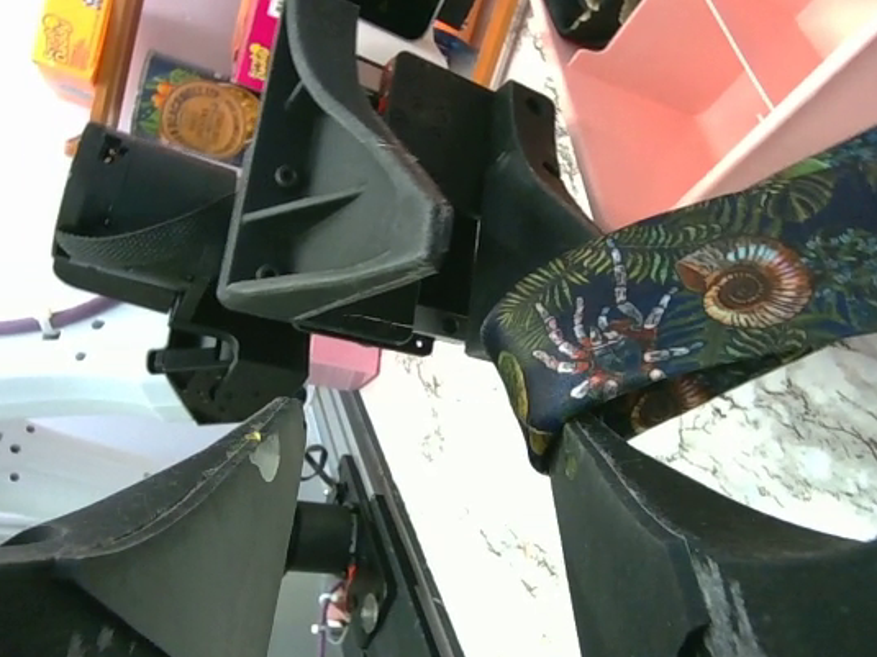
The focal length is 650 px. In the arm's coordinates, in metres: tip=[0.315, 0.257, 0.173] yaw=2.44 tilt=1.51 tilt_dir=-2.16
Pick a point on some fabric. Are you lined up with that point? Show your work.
Fabric: at (704, 295)
Where the gripper would land, going straight down: (844, 506)
Gap right in the picture ≈ 0.059 m, after correcting for the viewing angle (in raw pixels, the point is left of the landing spot)
Gap up in the picture ≈ 0.005 m
Picture right, in the arm's axes = (cos(yaw), sin(yaw)) = (cos(2.44), sin(2.44)) = (-0.764, 0.645)
Picture up, in the arm's axes = (-sin(yaw), cos(yaw)) = (-0.645, -0.764)
Move = gap right · picture right + gap up · picture up = 0.059 · (-0.764, 0.645) + 0.005 · (-0.645, -0.764) = (-0.048, 0.034) m
New position = tip + move = (0.315, 0.257) + (-0.048, 0.034) = (0.267, 0.291) m
Distance to move = √((-0.048)² + 0.034²) = 0.059 m
Lined up (within 0.02 m)? 0.059 ≥ 0.02, so no
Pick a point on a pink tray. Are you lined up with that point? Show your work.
Pink tray: at (774, 45)
Where the gripper would land, going straight down: (844, 506)
Gap right in the picture ≈ 0.059 m, after correcting for the viewing angle (in raw pixels, the point is left of the landing spot)
Gap up in the picture ≈ 0.144 m
Picture right, in the arm's axes = (cos(yaw), sin(yaw)) = (cos(2.44), sin(2.44)) = (-0.764, 0.645)
Picture up, in the arm's axes = (-sin(yaw), cos(yaw)) = (-0.645, -0.764)
Move = gap right · picture right + gap up · picture up = 0.059 · (-0.764, 0.645) + 0.144 · (-0.645, -0.764) = (-0.138, -0.072) m
New position = tip + move = (0.315, 0.257) + (-0.138, -0.072) = (0.177, 0.185) m
Distance to move = √((-0.138)² + (-0.072)²) = 0.156 m
Lined up (within 0.02 m)? 0.156 ≥ 0.02, so no
